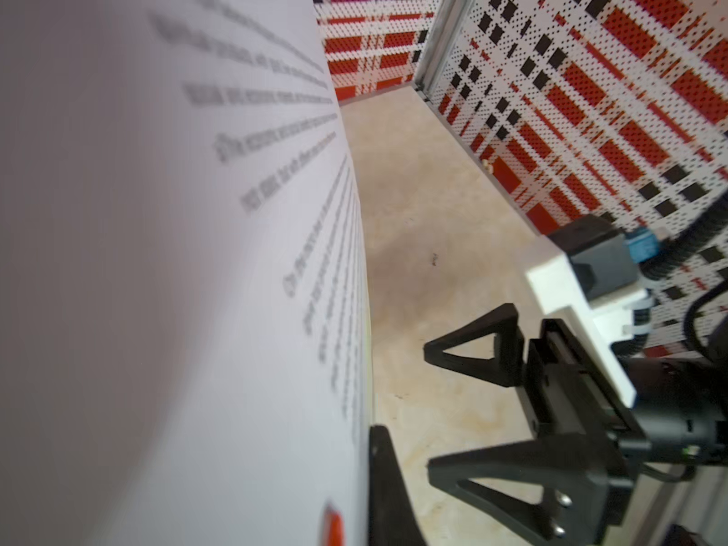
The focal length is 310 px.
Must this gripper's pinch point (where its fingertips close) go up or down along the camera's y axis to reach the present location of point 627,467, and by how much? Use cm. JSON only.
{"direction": "down", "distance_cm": 3.1}

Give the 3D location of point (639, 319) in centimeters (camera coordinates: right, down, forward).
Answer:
(14.5, 2.3, 16.0)

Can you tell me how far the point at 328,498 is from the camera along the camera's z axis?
64 millimetres

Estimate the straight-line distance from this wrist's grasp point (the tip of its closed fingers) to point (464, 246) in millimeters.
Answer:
428

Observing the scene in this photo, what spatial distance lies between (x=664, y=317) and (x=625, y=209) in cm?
17.9

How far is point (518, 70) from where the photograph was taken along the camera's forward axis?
1.691ft

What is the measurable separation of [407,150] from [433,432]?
416mm

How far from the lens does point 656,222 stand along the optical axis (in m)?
0.45

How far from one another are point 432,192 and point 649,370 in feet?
1.24

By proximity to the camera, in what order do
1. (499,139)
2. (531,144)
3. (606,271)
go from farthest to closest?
(499,139) → (531,144) → (606,271)

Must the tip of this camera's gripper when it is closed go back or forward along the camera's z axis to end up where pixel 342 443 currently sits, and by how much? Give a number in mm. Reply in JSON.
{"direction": "back", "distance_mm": 22}

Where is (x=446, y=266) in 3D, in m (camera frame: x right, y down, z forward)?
(0.123, -0.009, 0.460)

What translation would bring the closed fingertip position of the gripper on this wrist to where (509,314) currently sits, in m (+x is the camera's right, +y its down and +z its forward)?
(0.115, -0.019, 0.147)

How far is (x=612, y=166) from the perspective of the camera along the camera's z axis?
18.31 inches

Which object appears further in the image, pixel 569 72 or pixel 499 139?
pixel 499 139

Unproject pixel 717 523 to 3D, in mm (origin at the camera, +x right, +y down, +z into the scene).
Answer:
(466, 310, 404)

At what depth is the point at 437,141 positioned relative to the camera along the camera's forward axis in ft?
1.85

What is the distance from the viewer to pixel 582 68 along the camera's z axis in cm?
44.5

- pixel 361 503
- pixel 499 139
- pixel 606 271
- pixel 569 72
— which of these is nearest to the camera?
pixel 361 503

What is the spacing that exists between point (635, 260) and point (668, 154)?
400 millimetres

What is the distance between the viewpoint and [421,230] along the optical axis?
47.5 centimetres

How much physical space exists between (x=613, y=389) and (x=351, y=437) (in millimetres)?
173

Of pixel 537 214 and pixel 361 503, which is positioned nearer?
pixel 361 503

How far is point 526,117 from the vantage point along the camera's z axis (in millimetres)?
538

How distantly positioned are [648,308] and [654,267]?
0.02 meters

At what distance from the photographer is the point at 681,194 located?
41.6 cm

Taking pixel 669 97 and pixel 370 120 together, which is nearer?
pixel 669 97
